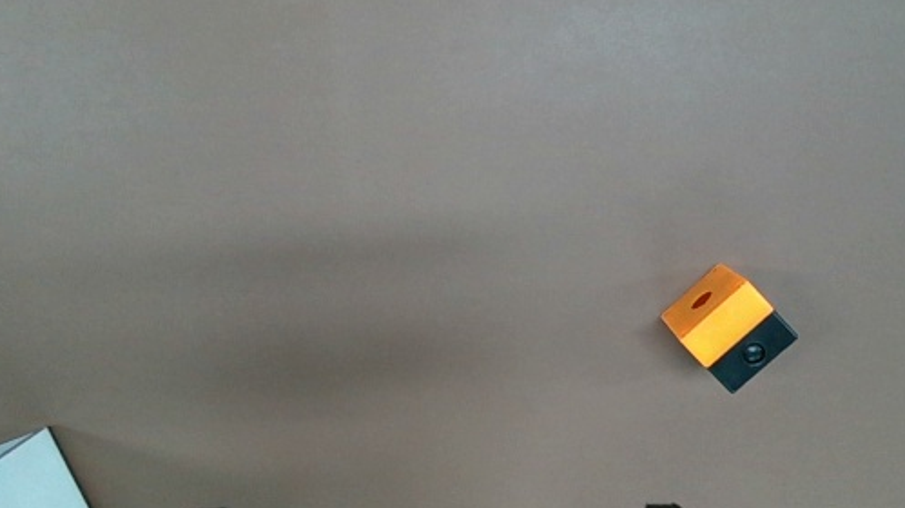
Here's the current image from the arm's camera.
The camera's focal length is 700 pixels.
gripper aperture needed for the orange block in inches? About 2.8 in.
